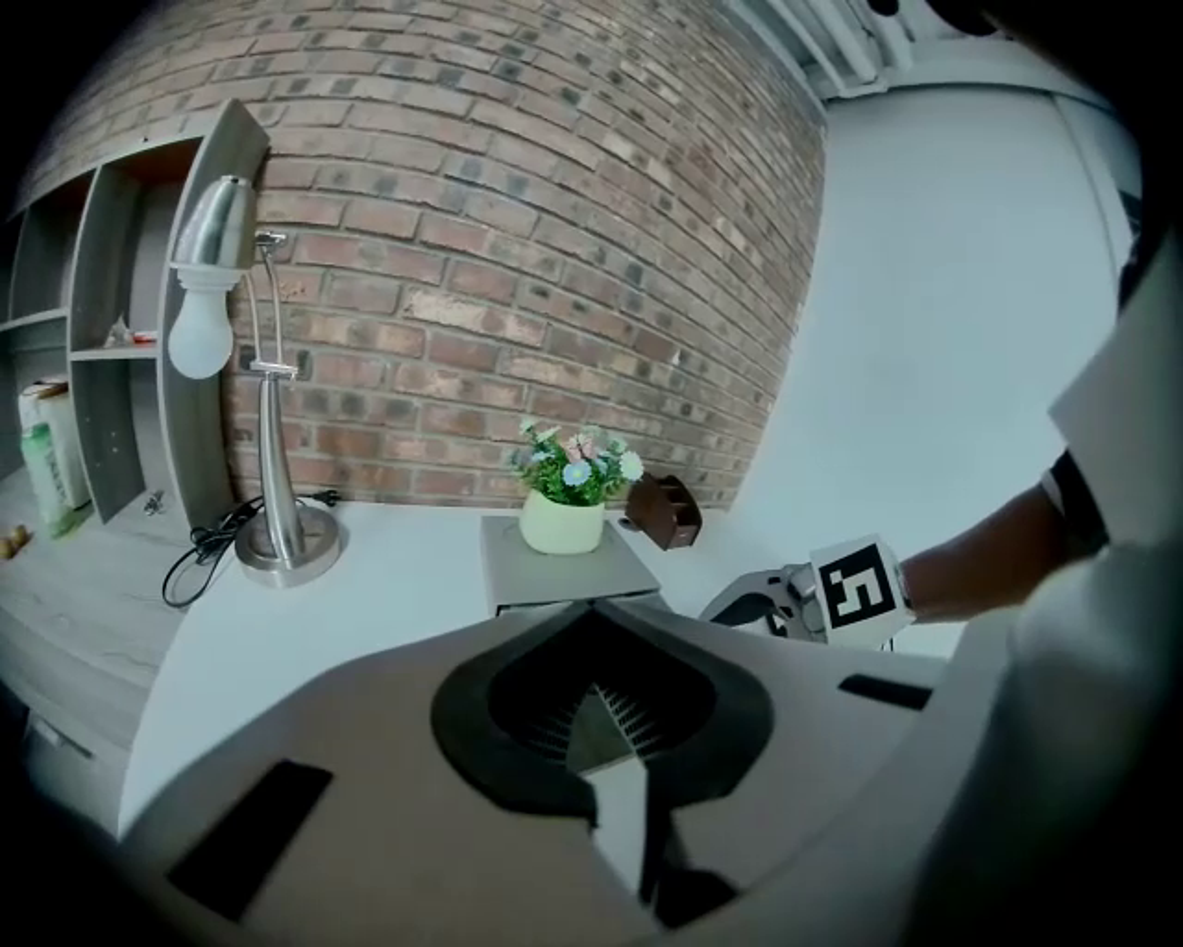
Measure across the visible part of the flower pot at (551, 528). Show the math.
Real span ≈ 12.3 cm
Edge pixels: (519, 518), (601, 534)
Span in the image = √((601 - 519)² + (534 - 518)²) = 84 px
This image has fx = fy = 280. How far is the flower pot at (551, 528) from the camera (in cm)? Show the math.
Depth = focal length · real span / span in the image = 280 · 12.3 / 84 = 41.0 cm
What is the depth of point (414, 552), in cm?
37.0
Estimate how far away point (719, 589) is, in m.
0.498
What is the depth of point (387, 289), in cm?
32.1
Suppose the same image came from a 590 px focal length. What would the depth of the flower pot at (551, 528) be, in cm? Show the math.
Depth = focal length · real span / span in the image = 590 · 12.3 / 84 = 86.4 cm
